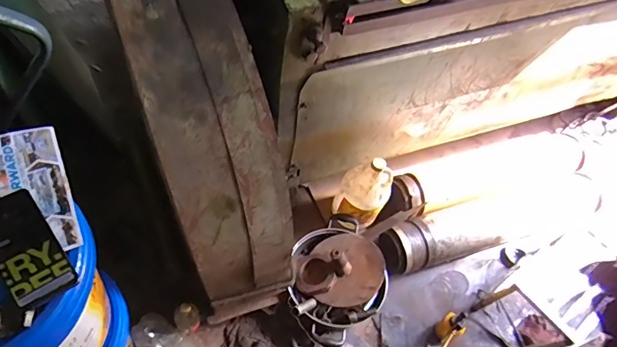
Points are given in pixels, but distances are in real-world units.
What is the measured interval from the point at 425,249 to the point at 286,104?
2.179 feet

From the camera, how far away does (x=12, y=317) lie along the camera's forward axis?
1.666ft

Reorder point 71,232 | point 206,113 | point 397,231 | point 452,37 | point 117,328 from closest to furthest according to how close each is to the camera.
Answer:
1. point 71,232
2. point 206,113
3. point 117,328
4. point 452,37
5. point 397,231

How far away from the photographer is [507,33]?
4.061 ft

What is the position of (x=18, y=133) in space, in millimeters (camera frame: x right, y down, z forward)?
(-442, -61, 639)

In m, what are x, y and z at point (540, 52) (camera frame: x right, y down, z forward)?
(0.658, -0.345, 1.361)

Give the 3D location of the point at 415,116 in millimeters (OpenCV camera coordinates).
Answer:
(315, -170, 1373)

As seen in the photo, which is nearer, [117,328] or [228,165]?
[228,165]

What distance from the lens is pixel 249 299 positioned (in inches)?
45.90

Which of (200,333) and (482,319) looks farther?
(482,319)

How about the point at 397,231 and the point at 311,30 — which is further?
the point at 397,231

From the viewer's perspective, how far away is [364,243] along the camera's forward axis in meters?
1.393

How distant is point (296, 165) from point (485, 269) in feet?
2.507

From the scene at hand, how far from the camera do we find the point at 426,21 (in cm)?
106.6

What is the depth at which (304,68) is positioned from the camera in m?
1.018

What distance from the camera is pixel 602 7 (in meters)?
1.272

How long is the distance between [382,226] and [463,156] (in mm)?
636

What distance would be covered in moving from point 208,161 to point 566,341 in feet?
3.579

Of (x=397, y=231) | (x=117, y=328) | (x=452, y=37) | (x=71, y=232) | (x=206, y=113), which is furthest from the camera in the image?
(x=397, y=231)

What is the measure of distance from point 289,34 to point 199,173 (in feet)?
1.171

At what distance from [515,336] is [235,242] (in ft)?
3.338

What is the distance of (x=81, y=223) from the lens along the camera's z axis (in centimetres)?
59.6

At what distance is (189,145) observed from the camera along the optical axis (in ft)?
2.541
